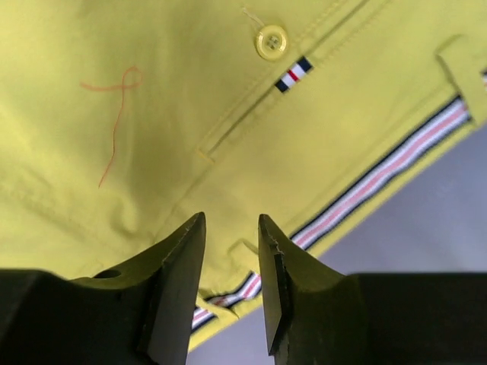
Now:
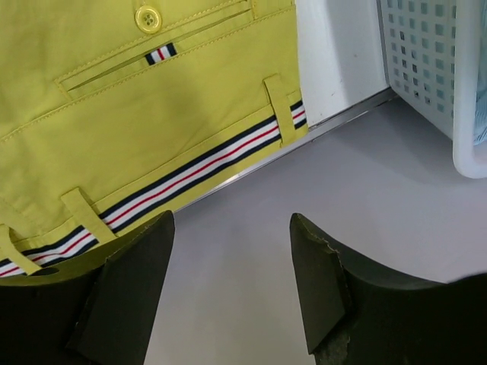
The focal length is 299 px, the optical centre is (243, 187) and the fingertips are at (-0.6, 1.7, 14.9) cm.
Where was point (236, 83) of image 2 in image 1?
[397, 73]
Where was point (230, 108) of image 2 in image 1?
[394, 107]
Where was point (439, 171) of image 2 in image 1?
out of view
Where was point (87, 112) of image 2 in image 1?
[231, 167]
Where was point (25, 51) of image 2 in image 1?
[162, 134]
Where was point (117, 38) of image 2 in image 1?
[242, 79]
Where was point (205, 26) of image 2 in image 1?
[343, 18]
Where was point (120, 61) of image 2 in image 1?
[252, 102]
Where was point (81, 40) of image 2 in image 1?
[207, 99]
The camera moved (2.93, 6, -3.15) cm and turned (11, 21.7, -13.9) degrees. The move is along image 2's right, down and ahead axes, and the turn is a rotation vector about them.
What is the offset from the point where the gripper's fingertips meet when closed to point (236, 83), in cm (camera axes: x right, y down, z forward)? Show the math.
In image 1: (397, 73)
Lens distortion: small
Without the rotation = (397, 73) rotated by (-11, -21.7, 13.9) degrees = (282, 165)
Parallax in y = 165 - 83 = 82 px
Pixels from centre = 165 - 187 = -22 px
Depth = (focal length · move down - pixels from centre · move ahead) / parallax = (299 · 6 - (-22) · (-3.15)) / 82 = (1794 - 69.3) / 82 = 1724.7 / 82 = 21.0 cm
Right of the camera = (x - centre x) · depth / focal length = (236 - 243) · 21.0 / 299 = -0.5 cm
Down from the camera = (y - centre y) · depth / focal length = (83 - 187) · 21.0 / 299 = -7.3 cm
Offset = (right, down, depth) - fingertips = (-0.5, -7.3, 21.0) - (-0.6, 1.7, 14.9) = (0.1, -9.0, 6.1) cm
If I closed now, would that point be between the fingertips? no
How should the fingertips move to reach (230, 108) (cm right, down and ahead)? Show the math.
In image 1: (394, 107)
Lens distortion: small
Without the rotation = (394, 107) rotated by (-11, -21.7, 13.9) degrees = (275, 192)
Parallax in y = 192 - 108 = 84 px
Pixels from centre = 192 - 187 = 5 px
Depth = (focal length · move down - pixels from centre · move ahead) / parallax = (299 · 6 - 5 · (-3.15)) / 84 = (1794 - (-15.75)) / 84 = 1809.75 / 84 = 21.5 cm
Right of the camera = (x - centre x) · depth / focal length = (230 - 243) · 21.5 / 299 = -0.9 cm
Down from the camera = (y - centre y) · depth / focal length = (108 - 187) · 21.5 / 299 = -5.7 cm
Offset = (right, down, depth) - fingertips = (-0.9, -5.7, 21.5) - (-0.6, 1.7, 14.9) = (-0.3, -7.4, 6.6) cm
If I closed now, would that point be between the fingertips? no
